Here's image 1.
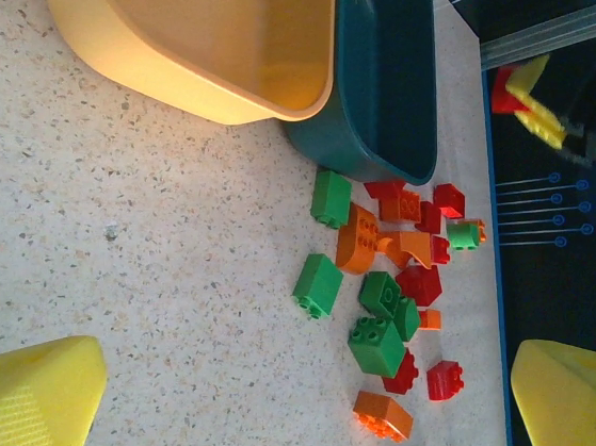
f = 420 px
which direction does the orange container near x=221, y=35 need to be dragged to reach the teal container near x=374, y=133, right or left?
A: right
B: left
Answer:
A
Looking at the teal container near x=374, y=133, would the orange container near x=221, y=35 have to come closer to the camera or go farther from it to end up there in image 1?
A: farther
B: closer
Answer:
A
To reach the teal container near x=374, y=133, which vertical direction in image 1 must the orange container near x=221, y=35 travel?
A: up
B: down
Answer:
B
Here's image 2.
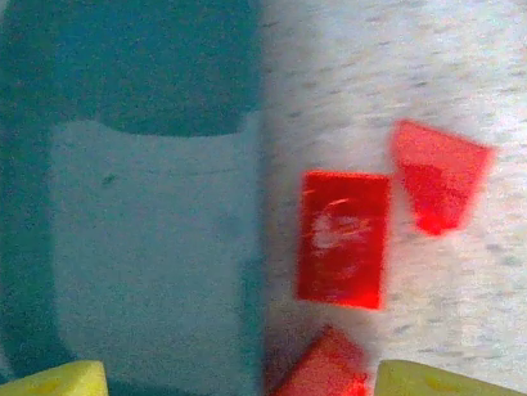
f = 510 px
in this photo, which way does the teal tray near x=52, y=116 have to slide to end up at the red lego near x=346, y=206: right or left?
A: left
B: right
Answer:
B
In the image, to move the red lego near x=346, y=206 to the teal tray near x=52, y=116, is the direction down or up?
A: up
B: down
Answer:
A
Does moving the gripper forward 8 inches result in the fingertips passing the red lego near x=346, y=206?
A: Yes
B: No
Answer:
A
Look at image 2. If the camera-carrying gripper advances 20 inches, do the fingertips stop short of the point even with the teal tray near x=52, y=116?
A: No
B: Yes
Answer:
A
